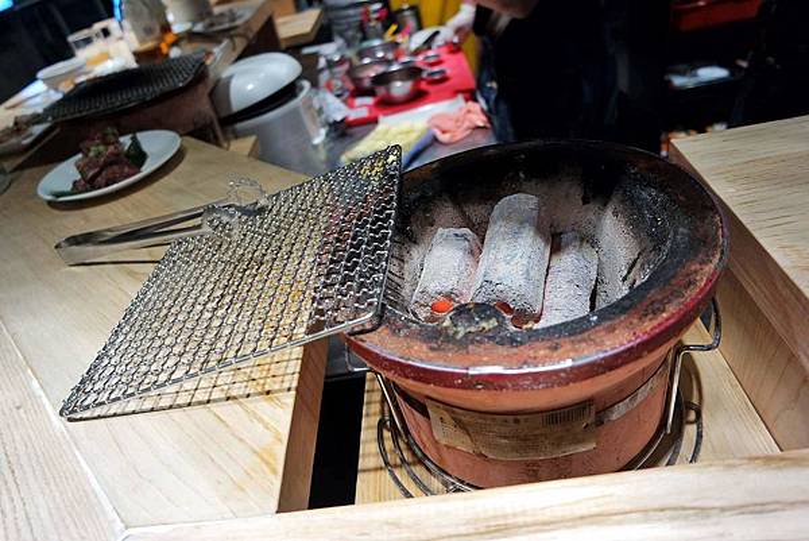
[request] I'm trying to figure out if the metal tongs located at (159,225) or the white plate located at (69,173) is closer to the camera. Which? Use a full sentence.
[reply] Between the white plate located at (69,173) and the metal tongs located at (159,225), the nearer to the camera turns out to be the metal tongs.
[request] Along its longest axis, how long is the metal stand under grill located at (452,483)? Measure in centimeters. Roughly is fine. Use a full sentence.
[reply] The actual length of the metal stand under grill located at (452,483) is close to 28 centimeters.
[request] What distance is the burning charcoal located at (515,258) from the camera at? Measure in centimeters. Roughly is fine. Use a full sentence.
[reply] In this image, the depth of the burning charcoal located at (515,258) is roughly 57 centimeters.
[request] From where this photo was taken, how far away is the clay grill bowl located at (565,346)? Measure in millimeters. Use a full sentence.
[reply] Seen from the camera, the clay grill bowl located at (565,346) lies at a depth of 442 millimeters.
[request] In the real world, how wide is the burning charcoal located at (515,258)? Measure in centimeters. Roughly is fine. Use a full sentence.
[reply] The breadth of the burning charcoal located at (515,258) is about 5 centimeters.
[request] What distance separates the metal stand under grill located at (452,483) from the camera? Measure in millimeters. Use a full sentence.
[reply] The estimated depth of the metal stand under grill located at (452,483) from the camera is 573 millimeters.
